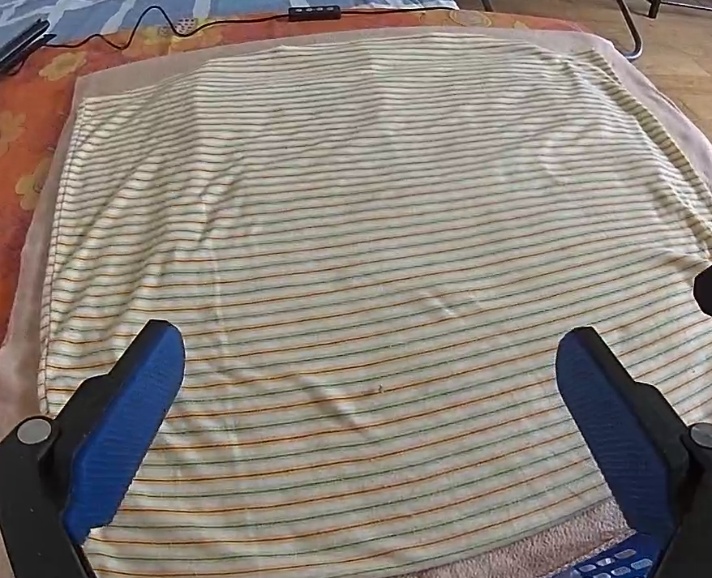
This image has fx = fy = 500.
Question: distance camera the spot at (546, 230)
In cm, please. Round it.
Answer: 35cm

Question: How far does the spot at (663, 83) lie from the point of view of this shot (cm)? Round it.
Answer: 111cm

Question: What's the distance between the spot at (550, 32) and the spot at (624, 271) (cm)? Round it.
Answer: 39cm

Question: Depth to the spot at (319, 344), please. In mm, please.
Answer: 291mm

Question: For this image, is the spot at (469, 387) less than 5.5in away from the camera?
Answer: no

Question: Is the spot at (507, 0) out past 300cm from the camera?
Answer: no

